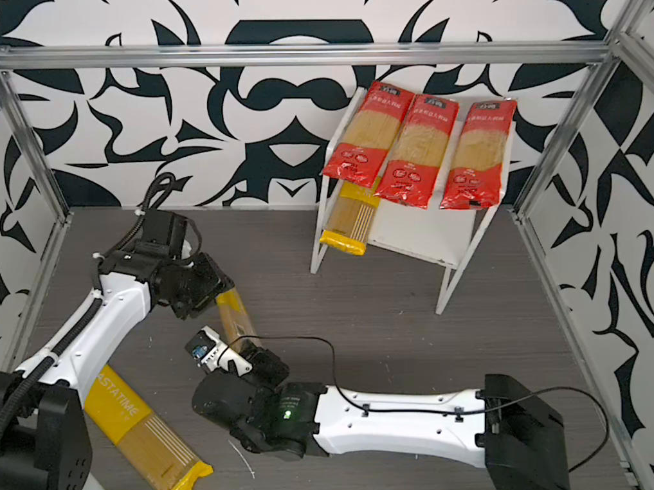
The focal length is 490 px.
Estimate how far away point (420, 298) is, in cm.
107.9
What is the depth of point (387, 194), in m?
0.782
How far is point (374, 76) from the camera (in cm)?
102.4
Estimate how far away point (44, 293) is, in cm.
111.6
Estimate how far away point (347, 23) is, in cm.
93.3
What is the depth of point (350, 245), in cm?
93.1
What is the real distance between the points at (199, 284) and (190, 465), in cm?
31.3
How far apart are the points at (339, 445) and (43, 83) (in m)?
0.925
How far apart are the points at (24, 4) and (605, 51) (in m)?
1.111
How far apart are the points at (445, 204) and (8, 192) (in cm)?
89.8
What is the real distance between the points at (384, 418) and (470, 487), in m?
0.443
